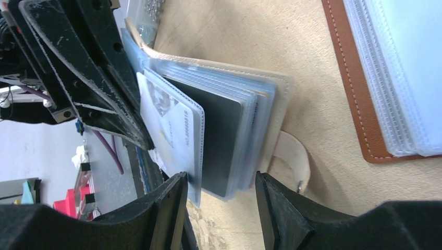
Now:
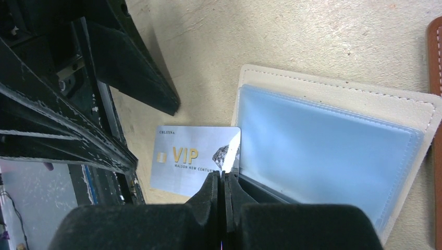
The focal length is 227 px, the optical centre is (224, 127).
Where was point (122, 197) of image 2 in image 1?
hidden
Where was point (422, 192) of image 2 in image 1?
[351, 115]
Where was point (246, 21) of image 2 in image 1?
[227, 27]
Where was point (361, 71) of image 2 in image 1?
[296, 36]
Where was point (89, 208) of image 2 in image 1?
on the gripper
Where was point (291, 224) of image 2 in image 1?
on the gripper
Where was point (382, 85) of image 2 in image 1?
[310, 42]
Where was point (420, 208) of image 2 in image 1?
[353, 129]
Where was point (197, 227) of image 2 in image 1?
on the gripper
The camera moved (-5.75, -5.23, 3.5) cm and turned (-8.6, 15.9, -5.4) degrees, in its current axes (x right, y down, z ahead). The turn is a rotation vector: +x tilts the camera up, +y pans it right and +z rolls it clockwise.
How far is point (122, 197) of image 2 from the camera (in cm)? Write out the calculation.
Match in image 1: hidden, so can't triangulate
Depth by eye: about 25.5 cm
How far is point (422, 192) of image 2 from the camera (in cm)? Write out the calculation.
Match in image 1: (351, 115)
Lens distortion: small
With the camera's turn undone = (351, 115) rotated by (8.6, -15.9, 5.4) degrees = (281, 91)
Disparity in x = 281 - 422 = -141 px
Pixels from centre = 281 - 224 = 57 px
Depth = (focal length * move right - pixels from centre * move ahead) / disparity = (227 * (-5.75) - 57 * 3.5) / (-141) = (-1305.25 - 199.5) / (-141) = -1504.75 / (-141) = 10.7 cm
